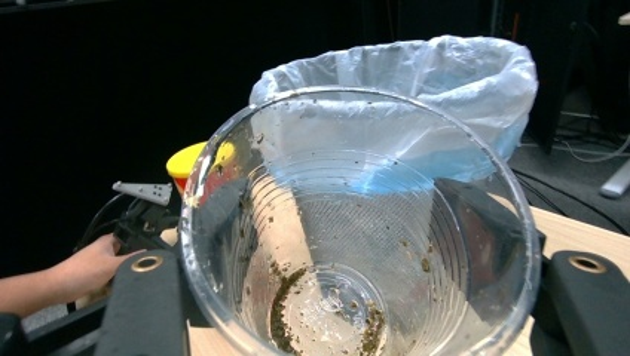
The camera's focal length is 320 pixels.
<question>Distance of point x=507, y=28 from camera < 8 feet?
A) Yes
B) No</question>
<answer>A</answer>
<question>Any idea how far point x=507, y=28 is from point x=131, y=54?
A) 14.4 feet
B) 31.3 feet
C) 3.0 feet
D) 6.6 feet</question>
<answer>D</answer>
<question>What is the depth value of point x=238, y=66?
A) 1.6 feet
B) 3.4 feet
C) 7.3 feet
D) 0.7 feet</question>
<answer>B</answer>
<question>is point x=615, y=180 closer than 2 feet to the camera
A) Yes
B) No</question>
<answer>B</answer>
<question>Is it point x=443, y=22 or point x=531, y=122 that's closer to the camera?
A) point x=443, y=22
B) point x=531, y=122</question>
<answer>A</answer>
